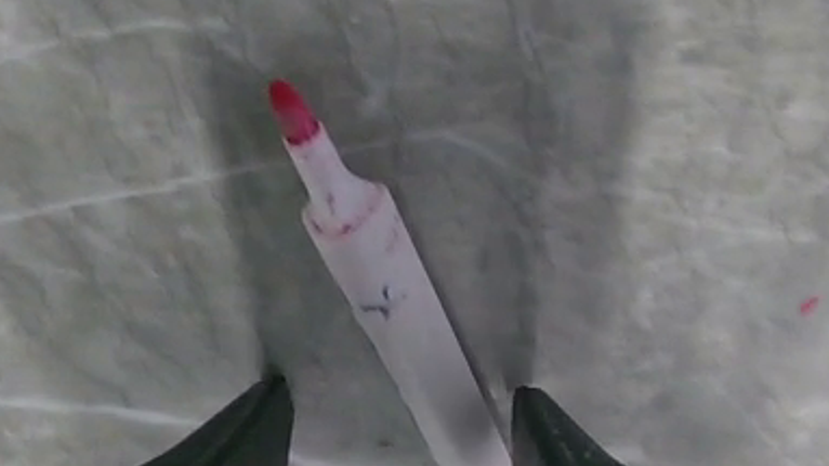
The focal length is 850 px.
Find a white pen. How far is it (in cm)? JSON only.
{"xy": [358, 230], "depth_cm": 12.0}
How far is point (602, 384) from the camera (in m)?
0.15
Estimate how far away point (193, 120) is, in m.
0.11
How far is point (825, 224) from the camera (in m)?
0.13
